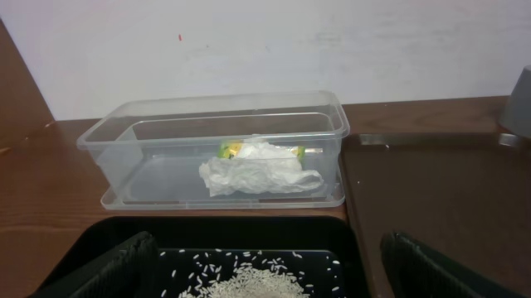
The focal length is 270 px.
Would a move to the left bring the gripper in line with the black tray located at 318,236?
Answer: No.
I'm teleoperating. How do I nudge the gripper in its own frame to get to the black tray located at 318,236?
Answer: Right: 5.3 cm / down: 12.9 cm / forward: 13.8 cm.
